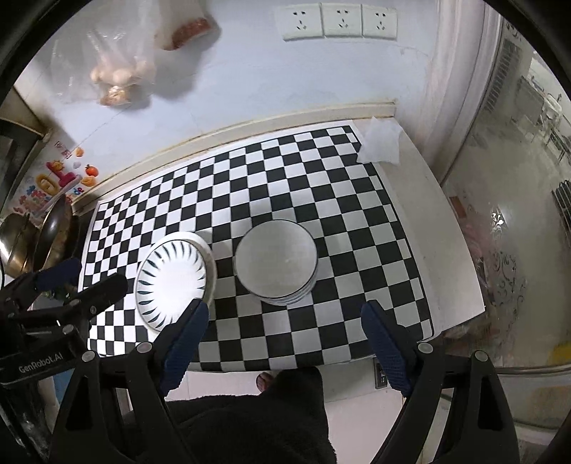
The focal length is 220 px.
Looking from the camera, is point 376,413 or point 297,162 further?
point 376,413

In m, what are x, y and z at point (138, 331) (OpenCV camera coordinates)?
(-0.299, 0.187, 0.351)

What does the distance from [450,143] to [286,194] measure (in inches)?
16.00

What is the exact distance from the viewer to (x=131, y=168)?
21.20 inches

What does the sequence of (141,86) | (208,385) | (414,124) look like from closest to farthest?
(141,86) < (414,124) < (208,385)

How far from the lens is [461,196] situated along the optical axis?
1.314 feet

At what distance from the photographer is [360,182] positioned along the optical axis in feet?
1.340

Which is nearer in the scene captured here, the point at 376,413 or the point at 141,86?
the point at 141,86

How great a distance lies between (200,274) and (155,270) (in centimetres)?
11.8

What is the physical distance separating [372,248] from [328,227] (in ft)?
0.282

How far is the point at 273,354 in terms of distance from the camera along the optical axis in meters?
0.304

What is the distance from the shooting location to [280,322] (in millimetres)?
324

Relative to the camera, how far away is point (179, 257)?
1.262 ft

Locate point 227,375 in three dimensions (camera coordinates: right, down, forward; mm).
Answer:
(-284, 690, 944)

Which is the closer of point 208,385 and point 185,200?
point 185,200

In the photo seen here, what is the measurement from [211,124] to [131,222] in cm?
33.5

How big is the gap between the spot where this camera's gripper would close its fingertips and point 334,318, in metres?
0.216

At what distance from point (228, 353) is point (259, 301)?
103 millimetres

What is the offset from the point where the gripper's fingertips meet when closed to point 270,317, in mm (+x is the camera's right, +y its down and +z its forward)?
(-21, 84, 201)

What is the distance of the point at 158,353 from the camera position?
0.070 metres

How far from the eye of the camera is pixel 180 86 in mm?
367

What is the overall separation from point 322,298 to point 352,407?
88.1cm

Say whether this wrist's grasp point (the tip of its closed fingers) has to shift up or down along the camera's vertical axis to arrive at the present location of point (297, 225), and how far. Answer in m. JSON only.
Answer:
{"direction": "up", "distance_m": 0.056}

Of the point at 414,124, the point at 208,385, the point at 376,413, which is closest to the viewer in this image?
the point at 414,124

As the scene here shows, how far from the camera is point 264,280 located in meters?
0.274

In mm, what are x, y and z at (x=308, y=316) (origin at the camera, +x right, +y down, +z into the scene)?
(39, 117, 321)

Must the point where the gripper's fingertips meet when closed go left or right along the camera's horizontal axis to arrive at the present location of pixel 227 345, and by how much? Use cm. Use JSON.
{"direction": "left", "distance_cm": 9.3}
